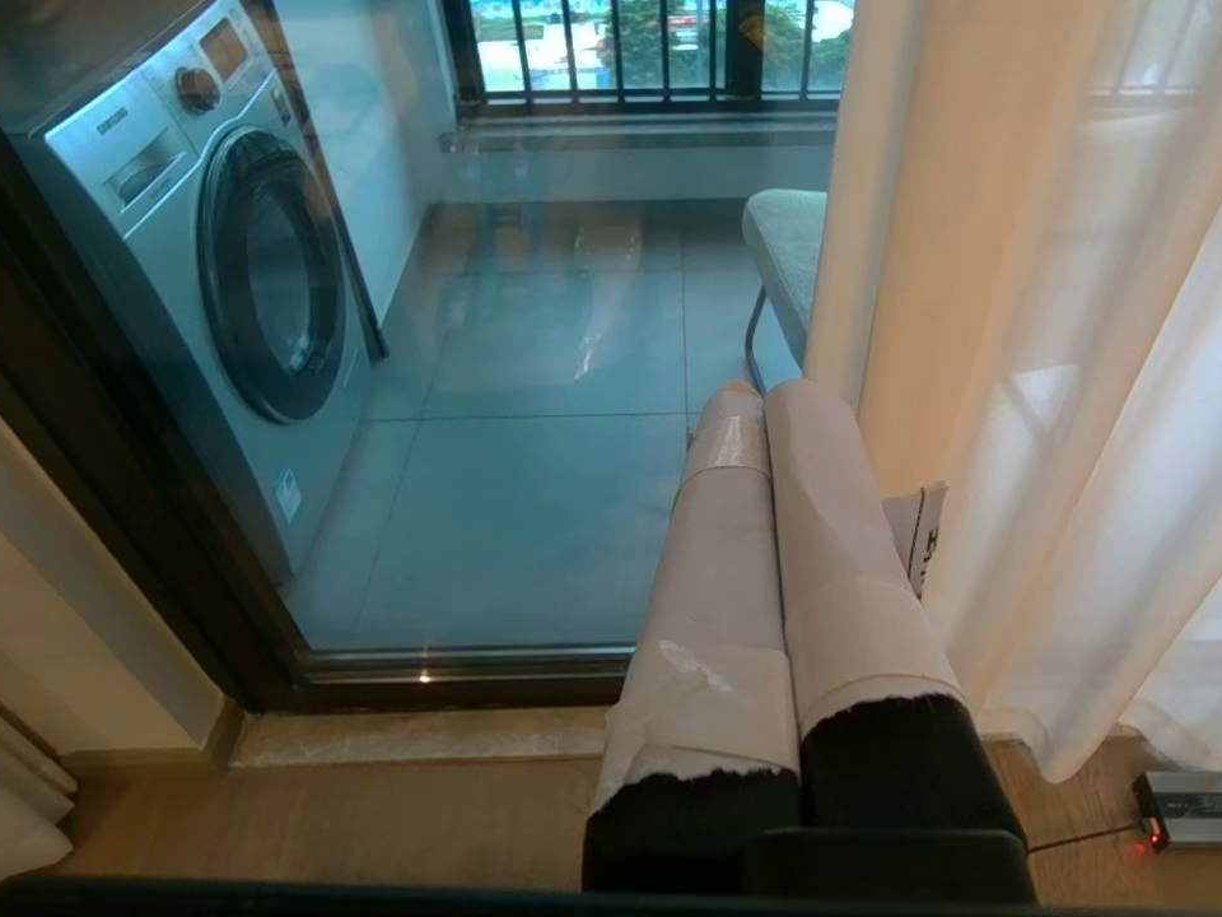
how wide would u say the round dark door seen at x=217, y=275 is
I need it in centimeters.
Approximately 14 centimeters.

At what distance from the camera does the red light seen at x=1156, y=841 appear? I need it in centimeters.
The depth is 118 centimeters.

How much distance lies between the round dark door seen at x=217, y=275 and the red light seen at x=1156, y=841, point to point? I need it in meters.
roughly 1.40 meters

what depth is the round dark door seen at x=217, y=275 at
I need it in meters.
Close to 0.80 meters.

